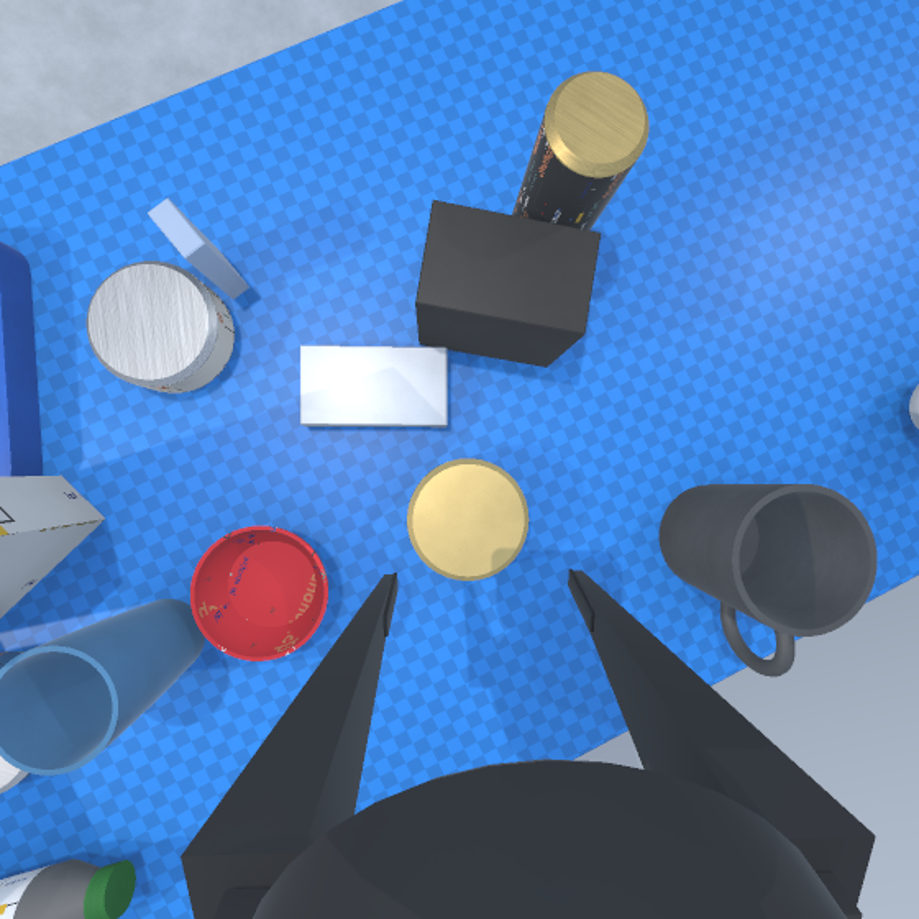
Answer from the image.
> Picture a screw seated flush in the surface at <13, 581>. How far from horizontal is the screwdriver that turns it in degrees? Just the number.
0
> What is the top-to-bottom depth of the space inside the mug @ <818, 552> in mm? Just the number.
89
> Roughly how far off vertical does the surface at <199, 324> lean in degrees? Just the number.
89
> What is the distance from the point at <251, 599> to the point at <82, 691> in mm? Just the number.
105
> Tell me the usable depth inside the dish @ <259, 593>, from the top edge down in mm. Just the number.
25
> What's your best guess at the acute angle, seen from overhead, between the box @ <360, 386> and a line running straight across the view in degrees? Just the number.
0
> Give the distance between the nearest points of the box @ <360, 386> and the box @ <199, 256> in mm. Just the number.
63
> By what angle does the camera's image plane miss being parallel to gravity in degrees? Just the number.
86
